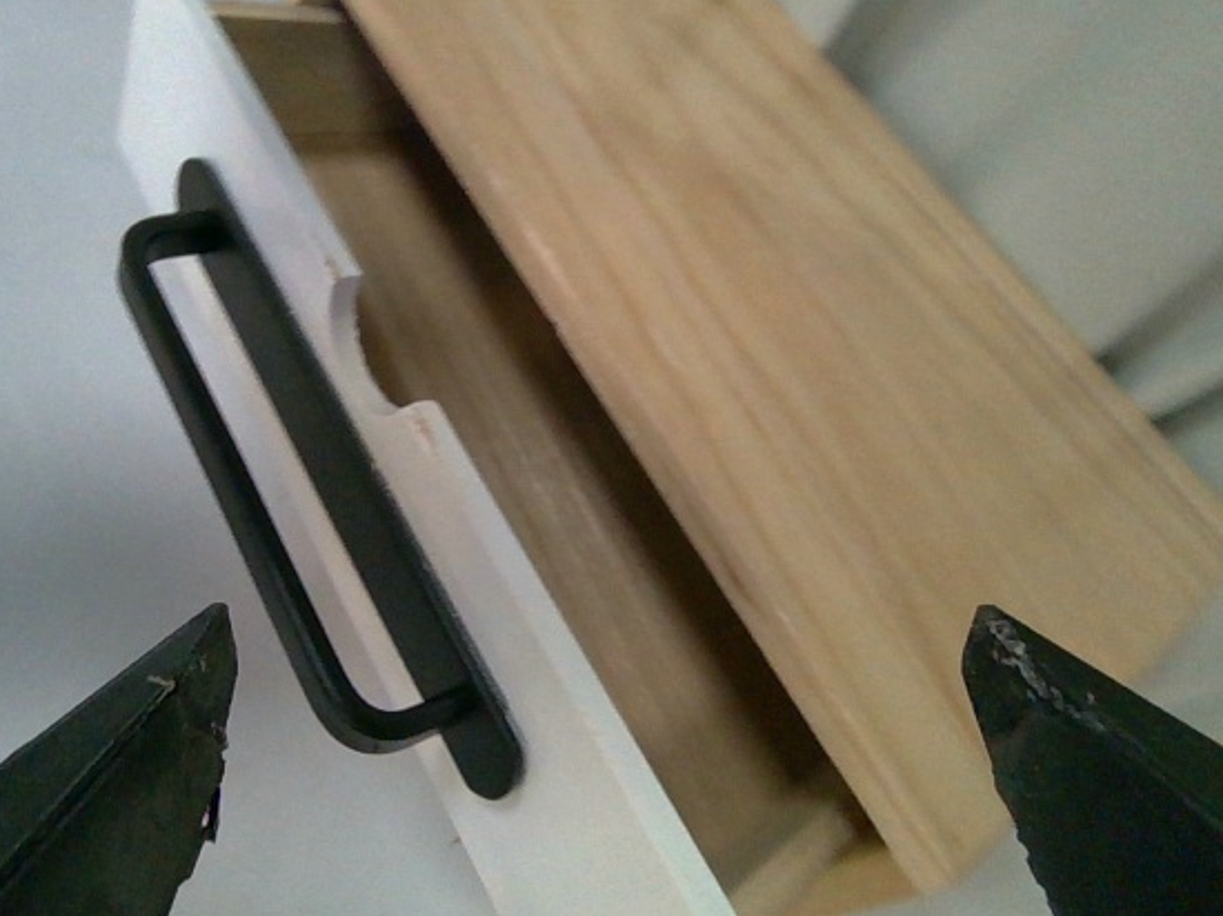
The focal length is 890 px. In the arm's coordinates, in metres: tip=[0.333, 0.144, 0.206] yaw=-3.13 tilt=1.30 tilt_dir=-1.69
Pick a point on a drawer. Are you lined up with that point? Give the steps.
Drawer: at (557, 779)
Going straight down, the gripper lands at: (377, 817)
Offset right in the picture ≈ 0.051 m
Offset up in the picture ≈ 0.026 m
Picture right, in the arm's axes = (cos(yaw), sin(yaw)) = (cos(-3.13), sin(-3.13)) = (-1.000, -0.012)
Picture up, in the arm's axes = (-sin(yaw), cos(yaw)) = (0.012, -1.000)
Move = offset right × picture right + offset up × picture up = 0.051 × (-1.000, -0.012) + 0.026 × (0.012, -1.000) = (-0.051, -0.027) m
Target = tip + move = (0.333, 0.144) + (-0.051, -0.027) = (0.282, 0.117) m
Distance to move = √((-0.051)² + (-0.027)²) = 0.058 m
Lined up (within 0.02 m)? 0.058 ≥ 0.02, so no
